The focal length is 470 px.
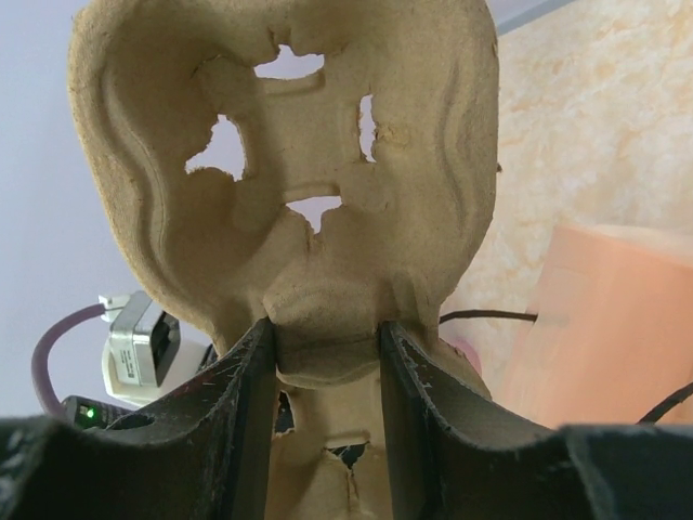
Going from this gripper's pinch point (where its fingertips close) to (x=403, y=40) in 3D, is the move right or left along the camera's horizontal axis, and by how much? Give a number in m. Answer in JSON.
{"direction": "right", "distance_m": 0.020}

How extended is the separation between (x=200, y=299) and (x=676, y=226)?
52.2 centimetres

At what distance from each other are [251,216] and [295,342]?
0.136 feet

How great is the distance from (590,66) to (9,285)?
79.8 centimetres

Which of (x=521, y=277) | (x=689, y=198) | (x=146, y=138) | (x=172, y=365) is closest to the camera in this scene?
(x=146, y=138)

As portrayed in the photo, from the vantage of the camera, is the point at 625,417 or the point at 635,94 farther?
the point at 635,94

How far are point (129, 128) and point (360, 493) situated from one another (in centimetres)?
13.4

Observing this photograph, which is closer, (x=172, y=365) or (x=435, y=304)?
(x=435, y=304)

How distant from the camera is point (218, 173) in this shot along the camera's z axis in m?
0.14

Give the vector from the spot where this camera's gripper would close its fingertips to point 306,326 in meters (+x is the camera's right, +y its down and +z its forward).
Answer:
(-0.007, -0.002, -0.011)

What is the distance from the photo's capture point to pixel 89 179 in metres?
0.64

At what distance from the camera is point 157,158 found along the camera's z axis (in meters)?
0.12

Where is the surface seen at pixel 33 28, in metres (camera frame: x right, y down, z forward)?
(-0.403, -0.297, 0.594)

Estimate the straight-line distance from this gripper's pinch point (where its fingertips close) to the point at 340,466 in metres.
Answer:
0.05

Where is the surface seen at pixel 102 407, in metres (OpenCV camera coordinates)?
(-0.153, 0.092, 0.289)

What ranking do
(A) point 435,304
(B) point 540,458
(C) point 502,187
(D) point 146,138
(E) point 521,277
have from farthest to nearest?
(C) point 502,187 > (E) point 521,277 > (A) point 435,304 > (D) point 146,138 > (B) point 540,458

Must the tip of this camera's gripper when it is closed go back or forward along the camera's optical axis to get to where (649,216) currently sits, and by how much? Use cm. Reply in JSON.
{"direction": "forward", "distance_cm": 36.0}

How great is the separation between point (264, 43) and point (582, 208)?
553 millimetres

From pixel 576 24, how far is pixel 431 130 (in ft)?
2.13

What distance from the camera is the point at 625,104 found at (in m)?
0.55

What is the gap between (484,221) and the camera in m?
0.13

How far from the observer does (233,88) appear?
0.13 meters

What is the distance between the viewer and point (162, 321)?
0.26m

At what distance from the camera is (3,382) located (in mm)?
591

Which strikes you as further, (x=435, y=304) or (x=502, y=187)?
(x=502, y=187)

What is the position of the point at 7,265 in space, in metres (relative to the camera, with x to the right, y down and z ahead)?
(-0.434, 0.008, 0.589)

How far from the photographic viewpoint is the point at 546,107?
0.65 m
